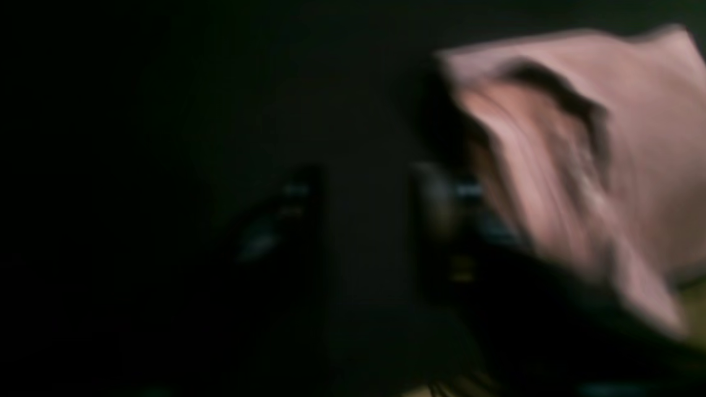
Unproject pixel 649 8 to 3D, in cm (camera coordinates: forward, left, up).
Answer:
(24.4, -23.0, 14.8)

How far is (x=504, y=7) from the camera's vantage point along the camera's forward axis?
0.686 ft

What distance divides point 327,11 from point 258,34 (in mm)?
39

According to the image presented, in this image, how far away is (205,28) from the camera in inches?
6.45

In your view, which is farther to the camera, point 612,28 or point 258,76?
point 612,28

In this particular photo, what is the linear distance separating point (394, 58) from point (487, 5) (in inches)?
3.22

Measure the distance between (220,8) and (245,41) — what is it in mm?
19

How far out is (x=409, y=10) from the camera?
0.192 m

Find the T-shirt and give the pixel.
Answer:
(622, 142)

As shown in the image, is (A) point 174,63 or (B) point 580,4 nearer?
(A) point 174,63

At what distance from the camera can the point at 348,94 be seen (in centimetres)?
16.8

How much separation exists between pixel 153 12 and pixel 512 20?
202 millimetres

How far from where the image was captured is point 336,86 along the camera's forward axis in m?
0.172

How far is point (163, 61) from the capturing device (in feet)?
0.517

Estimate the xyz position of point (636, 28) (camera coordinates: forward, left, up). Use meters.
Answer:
(0.236, -0.212, 0.127)

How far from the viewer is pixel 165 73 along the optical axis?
0.157m

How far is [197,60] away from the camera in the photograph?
0.529 ft
